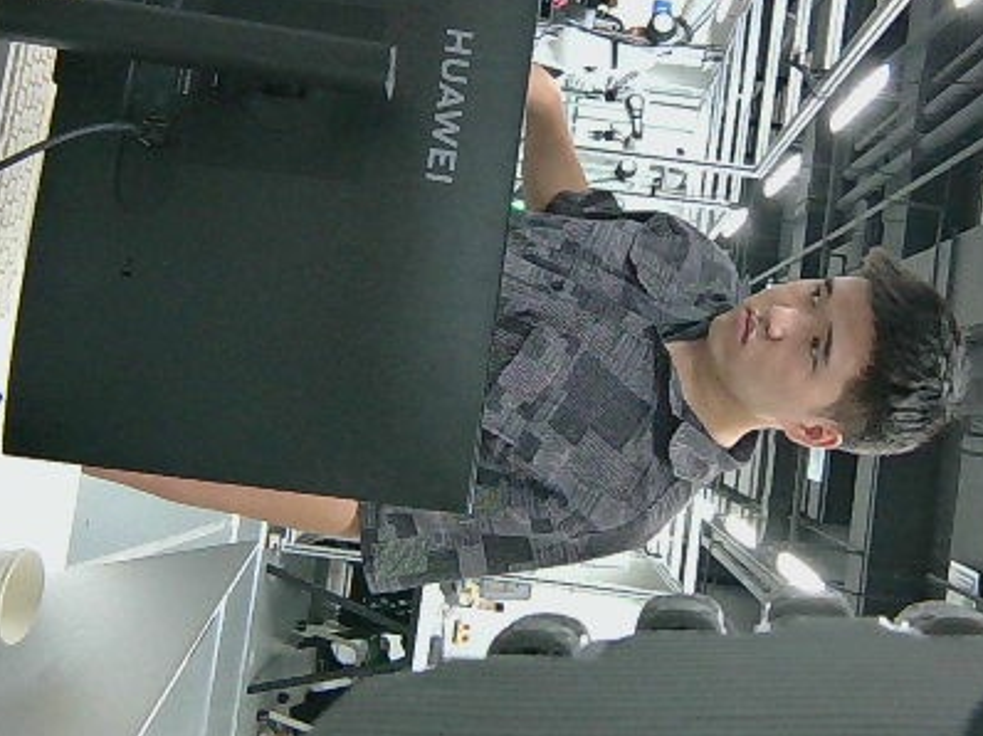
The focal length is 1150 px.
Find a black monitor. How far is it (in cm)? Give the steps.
Position in the image: (263, 277)
Edges: (57, 79), (517, 138)
Apparent size = √((517 − 57)² + (138 − 79)²) = 464 px
Physical size ≈ 32.4 cm
Distance from the camera = focal length × physical size ÷ apparent size = 1150 × 32.4 ÷ 464 = 80.3 cm
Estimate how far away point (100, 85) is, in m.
0.80
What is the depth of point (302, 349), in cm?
78.2
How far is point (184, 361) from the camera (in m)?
0.78
